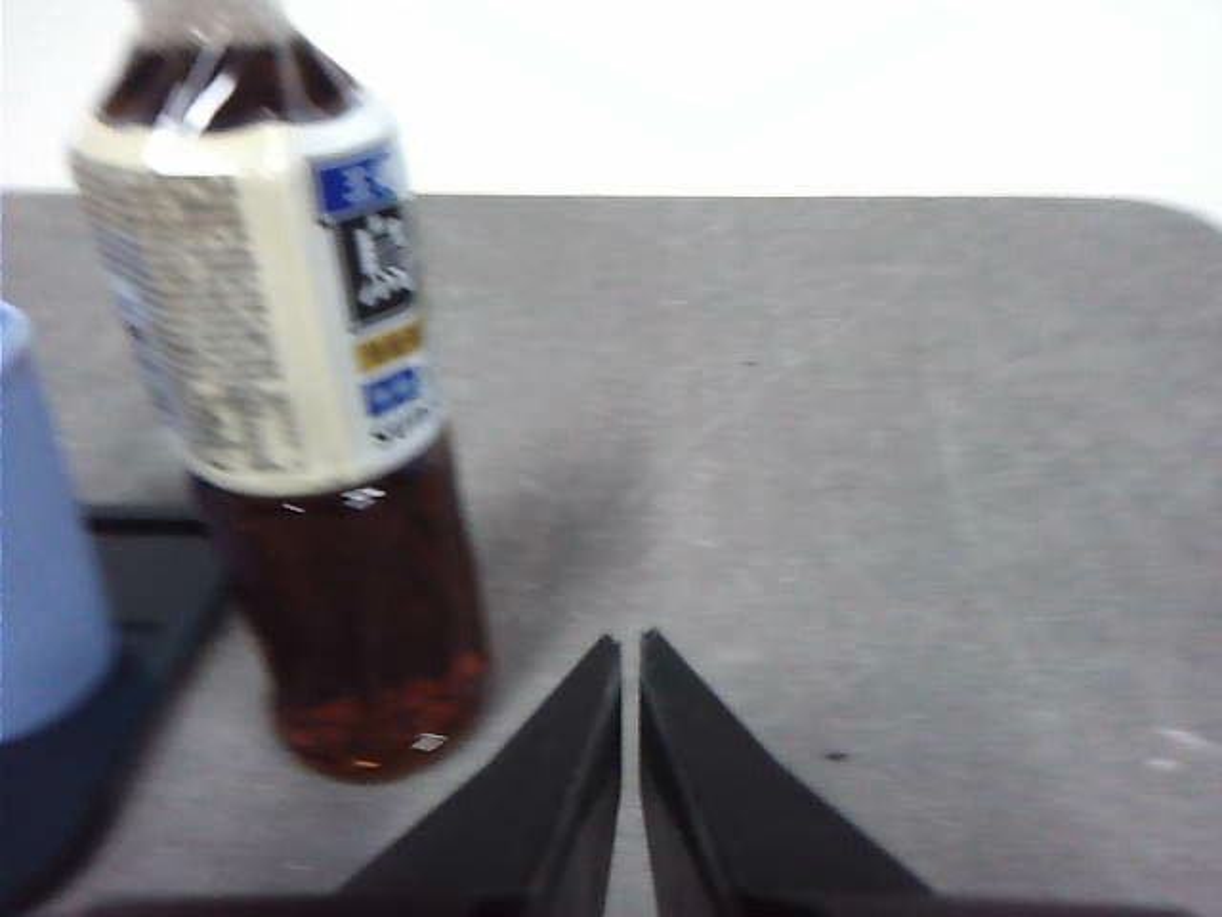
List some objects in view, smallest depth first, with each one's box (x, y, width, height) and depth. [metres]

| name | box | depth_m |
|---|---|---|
| brown bottle | [73, 0, 414, 778] | 0.159 |
| black tray | [0, 508, 225, 405] | 0.233 |
| blue cup | [0, 304, 116, 439] | 0.242 |

